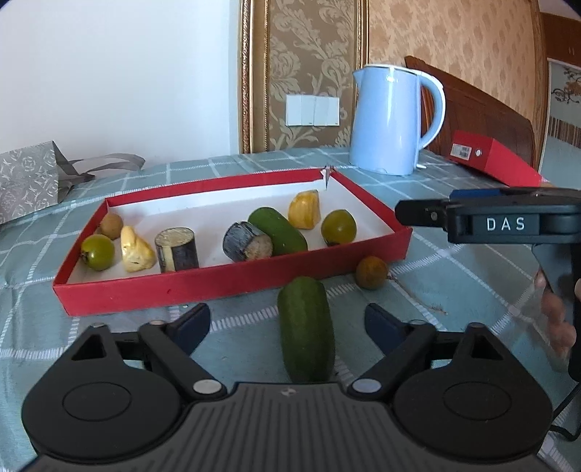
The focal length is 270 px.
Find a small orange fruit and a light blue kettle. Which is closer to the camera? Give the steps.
Small orange fruit: at (371, 272), depth ≈ 20.5 cm
Light blue kettle: at (394, 120), depth ≈ 48.1 cm
Compare the depths: 20.5 < 48.1
Answer: small orange fruit
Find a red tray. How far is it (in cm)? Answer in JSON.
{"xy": [232, 287], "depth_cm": 19.6}
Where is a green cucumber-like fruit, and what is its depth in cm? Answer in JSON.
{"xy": [278, 231], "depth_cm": 23.8}
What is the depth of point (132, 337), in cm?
8.4
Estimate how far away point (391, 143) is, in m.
0.500
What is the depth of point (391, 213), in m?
0.263
